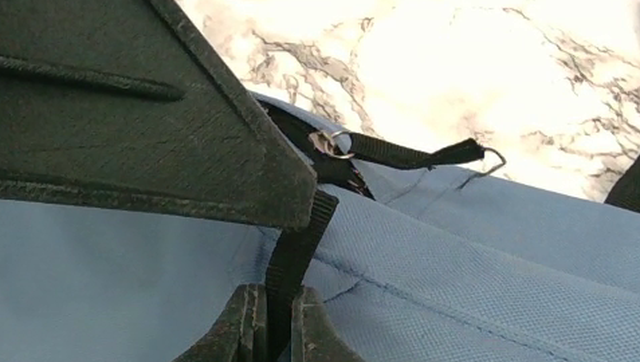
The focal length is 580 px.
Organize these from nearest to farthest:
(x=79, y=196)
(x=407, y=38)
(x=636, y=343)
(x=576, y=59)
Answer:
(x=79, y=196) → (x=636, y=343) → (x=576, y=59) → (x=407, y=38)

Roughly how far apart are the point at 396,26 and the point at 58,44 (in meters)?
0.306

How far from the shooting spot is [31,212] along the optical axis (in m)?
0.243

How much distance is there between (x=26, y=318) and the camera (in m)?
0.222

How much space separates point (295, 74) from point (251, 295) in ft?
0.891

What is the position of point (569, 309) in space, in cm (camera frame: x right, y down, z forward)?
(7.0, 3.6, 16.2)

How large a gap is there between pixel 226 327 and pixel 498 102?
27.1 centimetres

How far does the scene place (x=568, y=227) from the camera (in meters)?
0.202

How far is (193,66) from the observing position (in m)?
0.115

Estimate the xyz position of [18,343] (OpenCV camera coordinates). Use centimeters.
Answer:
(-11.7, 6.3, 21.6)

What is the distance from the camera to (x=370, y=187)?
8.45 inches

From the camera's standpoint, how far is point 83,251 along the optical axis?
232 millimetres

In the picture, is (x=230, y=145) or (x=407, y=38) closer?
(x=230, y=145)

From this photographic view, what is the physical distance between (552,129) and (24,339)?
278mm

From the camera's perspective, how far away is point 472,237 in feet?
0.663

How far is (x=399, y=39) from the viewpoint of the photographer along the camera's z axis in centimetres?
38.4

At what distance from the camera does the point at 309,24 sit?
16.07 inches

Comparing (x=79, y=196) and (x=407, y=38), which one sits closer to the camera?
(x=79, y=196)

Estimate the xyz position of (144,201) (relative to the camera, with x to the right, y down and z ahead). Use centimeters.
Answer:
(-3.5, 0.4, 11.4)

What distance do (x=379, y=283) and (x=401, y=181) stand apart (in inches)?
2.22

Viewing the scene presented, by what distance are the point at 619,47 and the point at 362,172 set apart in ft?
0.708

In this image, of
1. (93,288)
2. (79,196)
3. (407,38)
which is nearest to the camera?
(79,196)

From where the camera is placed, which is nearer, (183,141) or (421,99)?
(183,141)
